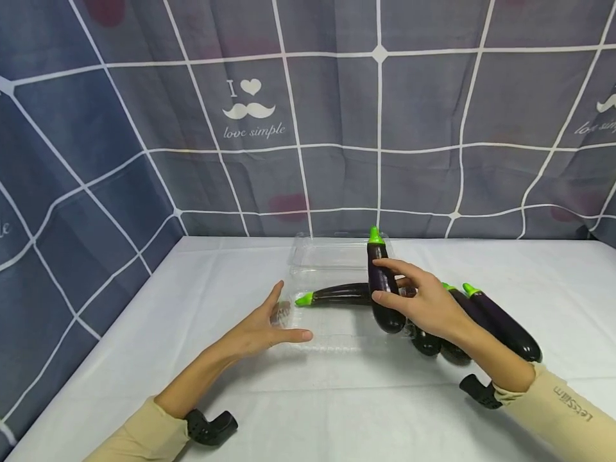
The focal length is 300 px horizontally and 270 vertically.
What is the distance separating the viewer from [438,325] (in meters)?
0.33

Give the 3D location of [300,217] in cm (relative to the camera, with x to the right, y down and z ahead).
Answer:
(-1.8, -3.5, 68.2)

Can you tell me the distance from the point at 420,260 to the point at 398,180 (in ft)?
0.64

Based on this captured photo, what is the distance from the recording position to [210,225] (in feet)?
2.39

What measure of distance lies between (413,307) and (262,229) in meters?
0.45

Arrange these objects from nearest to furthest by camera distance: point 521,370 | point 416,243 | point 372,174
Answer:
point 521,370
point 372,174
point 416,243

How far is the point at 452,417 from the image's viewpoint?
365mm

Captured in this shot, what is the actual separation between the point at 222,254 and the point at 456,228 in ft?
1.71

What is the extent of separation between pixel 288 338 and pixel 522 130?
539mm

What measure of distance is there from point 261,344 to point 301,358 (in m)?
0.10

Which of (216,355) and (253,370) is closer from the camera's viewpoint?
(216,355)

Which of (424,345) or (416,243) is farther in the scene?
(416,243)

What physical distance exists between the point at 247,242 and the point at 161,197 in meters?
0.21

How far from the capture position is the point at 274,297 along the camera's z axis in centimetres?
47.2

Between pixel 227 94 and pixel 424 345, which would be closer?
pixel 424 345

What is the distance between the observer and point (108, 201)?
0.54 metres

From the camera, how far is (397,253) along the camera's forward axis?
632 mm

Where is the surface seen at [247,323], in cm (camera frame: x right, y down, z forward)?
(-8.5, 14.4, 42.1)

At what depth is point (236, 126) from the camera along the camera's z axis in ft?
1.81

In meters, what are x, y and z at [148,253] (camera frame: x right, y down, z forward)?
(-0.327, 0.052, 0.627)

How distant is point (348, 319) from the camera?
503mm

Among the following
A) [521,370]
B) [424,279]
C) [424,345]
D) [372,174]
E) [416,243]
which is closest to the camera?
[521,370]

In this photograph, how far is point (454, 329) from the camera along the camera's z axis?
32.2 cm
